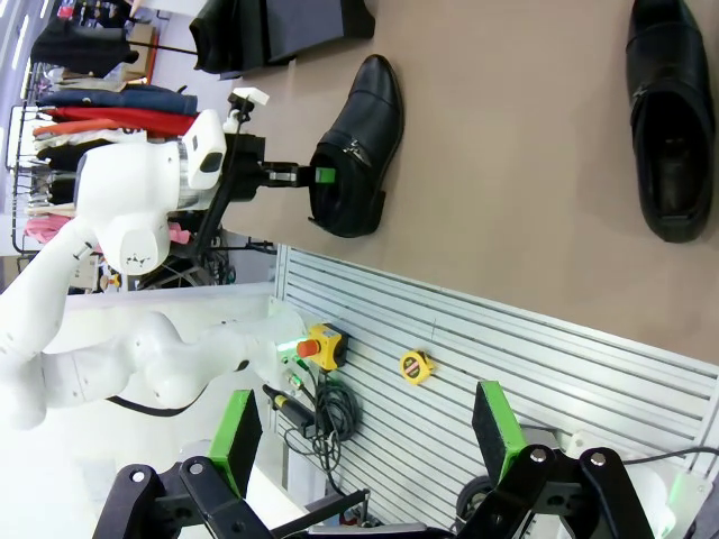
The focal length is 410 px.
Which is closer to where the photo was taken from, the stand seen at [282, 27] or point [417, 459]?

The stand seen at [282, 27] is the nearer one.

camera to point [163, 329] distance pls
(Unit: centimeters)

Its depth is about 75.4 centimeters.

Depth of point [497, 163] from the viewer, in centimeters?

Point [497, 163] sits about 45.6 centimeters away.

Given point [625, 217] and point [126, 113], return the one farther from the camera.

Point [126, 113] is more distant.

